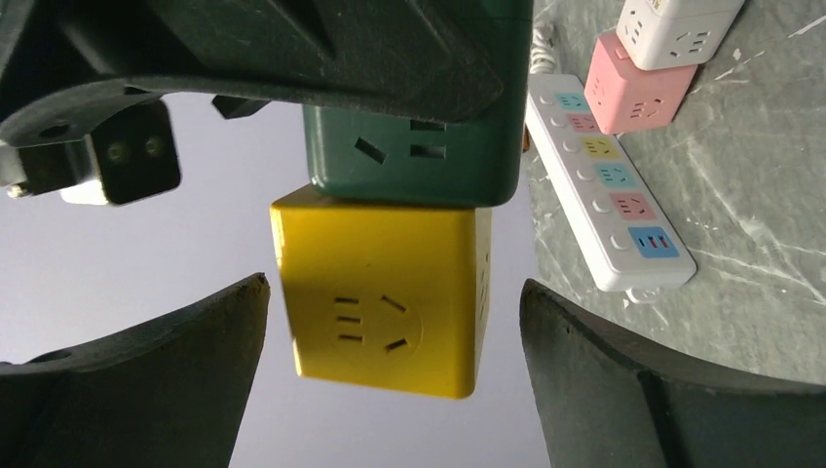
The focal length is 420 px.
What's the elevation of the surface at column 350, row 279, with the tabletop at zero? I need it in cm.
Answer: 26.5
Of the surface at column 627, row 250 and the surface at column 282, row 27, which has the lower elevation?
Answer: surface at column 627, row 250
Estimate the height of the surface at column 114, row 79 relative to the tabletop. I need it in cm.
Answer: 31.1
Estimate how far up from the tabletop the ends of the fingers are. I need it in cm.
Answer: 25.2
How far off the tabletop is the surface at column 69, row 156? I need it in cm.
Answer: 37.1
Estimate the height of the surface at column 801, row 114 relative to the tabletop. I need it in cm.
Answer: 0.0
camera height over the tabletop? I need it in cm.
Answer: 25.3
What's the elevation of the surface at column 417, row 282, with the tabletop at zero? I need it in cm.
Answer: 24.6
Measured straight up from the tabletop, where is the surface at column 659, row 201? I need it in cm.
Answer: 0.0
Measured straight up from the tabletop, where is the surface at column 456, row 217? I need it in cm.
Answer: 23.6
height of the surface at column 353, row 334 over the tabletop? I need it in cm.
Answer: 26.6
